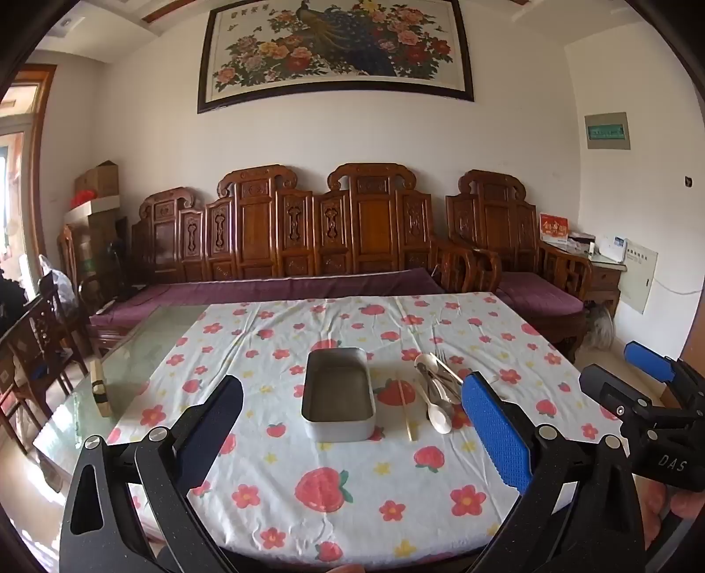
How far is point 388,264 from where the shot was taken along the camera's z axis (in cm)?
155.4

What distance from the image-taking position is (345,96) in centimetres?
129.3

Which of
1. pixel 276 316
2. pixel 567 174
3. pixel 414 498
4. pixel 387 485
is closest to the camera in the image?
pixel 414 498

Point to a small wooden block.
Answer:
(99,388)

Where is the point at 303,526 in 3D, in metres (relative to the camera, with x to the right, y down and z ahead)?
(-0.064, 0.299, 0.260)

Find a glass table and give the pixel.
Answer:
[146,348]

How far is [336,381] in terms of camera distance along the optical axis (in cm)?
54.9

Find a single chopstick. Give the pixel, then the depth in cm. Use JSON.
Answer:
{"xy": [404, 406], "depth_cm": 47.6}

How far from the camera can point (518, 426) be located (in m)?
0.069

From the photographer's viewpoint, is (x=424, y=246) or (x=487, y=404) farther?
(x=424, y=246)

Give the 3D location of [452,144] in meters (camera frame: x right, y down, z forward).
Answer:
(0.626, -0.968, 1.410)

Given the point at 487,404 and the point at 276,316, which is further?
the point at 276,316

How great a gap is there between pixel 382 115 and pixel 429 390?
5.040 ft

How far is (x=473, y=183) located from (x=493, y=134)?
412 millimetres

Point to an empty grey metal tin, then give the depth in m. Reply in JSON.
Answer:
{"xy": [338, 395], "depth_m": 0.510}

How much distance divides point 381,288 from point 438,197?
28.74 inches

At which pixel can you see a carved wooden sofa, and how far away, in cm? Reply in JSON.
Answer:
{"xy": [309, 234], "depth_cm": 152.0}

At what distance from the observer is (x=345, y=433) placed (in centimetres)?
39.3

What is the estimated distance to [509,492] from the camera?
27.5 cm

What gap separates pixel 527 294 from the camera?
1138 millimetres

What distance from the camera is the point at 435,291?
1.258 meters

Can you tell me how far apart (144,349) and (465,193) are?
70.08 inches

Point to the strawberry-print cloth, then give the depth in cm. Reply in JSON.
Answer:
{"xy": [309, 485], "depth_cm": 32.6}
